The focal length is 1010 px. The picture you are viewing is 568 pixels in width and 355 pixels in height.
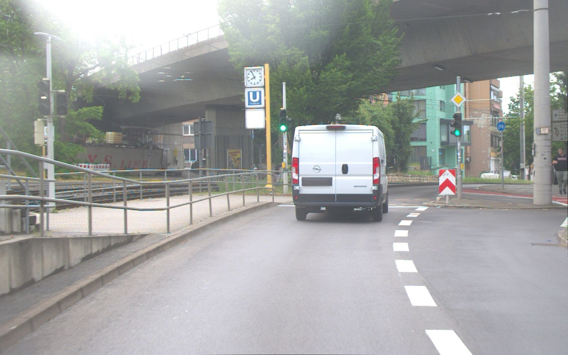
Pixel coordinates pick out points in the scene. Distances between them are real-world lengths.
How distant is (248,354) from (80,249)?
5107 mm

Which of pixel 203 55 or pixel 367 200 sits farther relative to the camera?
pixel 203 55

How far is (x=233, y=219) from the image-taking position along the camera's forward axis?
22.8 m

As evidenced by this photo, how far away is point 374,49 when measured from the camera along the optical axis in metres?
41.3

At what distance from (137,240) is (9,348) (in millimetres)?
8288

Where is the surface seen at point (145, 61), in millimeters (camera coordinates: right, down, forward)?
(-9591, -7812, 71088)

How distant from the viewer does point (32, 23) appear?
214 ft

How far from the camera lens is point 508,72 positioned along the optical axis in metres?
56.4

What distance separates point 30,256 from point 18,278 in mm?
435

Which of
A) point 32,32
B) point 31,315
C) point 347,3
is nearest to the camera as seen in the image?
point 31,315

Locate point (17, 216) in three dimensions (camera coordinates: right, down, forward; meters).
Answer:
(-4.15, 0.67, 15.91)

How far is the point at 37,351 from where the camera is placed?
7782 millimetres

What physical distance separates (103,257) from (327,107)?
2799cm

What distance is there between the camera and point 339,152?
73.3ft

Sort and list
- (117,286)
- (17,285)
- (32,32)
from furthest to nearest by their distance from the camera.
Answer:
(32,32), (117,286), (17,285)

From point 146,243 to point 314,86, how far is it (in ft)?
74.6

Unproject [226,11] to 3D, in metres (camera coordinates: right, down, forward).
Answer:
(-2.27, -6.50, 40.96)

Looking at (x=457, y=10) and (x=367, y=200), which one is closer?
(x=367, y=200)

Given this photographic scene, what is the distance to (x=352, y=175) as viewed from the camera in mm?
22245

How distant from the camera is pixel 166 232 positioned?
1797cm

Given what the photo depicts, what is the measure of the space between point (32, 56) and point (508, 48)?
33548 mm

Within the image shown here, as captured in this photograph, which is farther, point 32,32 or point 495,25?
point 32,32

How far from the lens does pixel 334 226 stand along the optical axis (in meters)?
21.9
